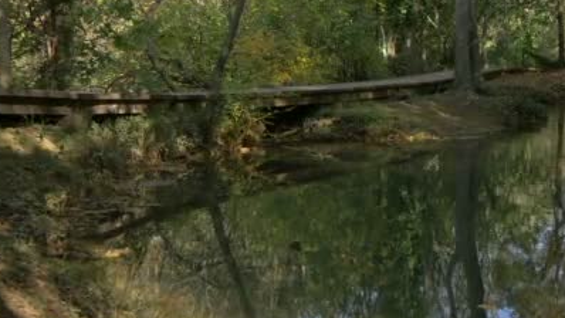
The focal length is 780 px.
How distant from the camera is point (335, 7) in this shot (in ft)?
74.3

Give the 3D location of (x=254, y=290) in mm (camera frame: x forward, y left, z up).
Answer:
(7339, 255, -1221)

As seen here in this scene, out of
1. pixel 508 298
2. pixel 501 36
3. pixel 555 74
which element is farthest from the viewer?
pixel 501 36

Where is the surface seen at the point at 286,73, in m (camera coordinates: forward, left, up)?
(20.76, -0.10, 2.28)

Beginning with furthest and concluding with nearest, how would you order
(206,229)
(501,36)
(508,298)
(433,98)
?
(501,36) > (433,98) > (206,229) > (508,298)

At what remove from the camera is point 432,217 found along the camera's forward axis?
10.2 meters

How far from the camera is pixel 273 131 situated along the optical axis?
17943 mm

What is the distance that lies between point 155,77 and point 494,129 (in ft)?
28.2

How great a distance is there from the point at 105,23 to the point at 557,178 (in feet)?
27.2

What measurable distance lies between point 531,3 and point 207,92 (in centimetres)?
2296

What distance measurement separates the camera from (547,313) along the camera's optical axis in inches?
252

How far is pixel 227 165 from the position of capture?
14.4m

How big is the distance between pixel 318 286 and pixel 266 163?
7456 mm

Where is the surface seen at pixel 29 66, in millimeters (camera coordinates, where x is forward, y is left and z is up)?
(13993, 4452, 1639)

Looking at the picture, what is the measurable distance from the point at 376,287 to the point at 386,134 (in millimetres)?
10886

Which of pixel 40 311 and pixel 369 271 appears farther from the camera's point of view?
pixel 369 271

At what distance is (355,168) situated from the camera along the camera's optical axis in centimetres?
1420

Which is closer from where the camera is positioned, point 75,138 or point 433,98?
point 75,138

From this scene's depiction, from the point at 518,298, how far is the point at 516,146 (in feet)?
33.6

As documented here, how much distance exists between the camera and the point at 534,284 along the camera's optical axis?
7.17 metres

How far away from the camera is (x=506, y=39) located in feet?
122

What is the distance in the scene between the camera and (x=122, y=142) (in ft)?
42.1

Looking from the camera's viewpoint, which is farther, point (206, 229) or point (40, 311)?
point (206, 229)
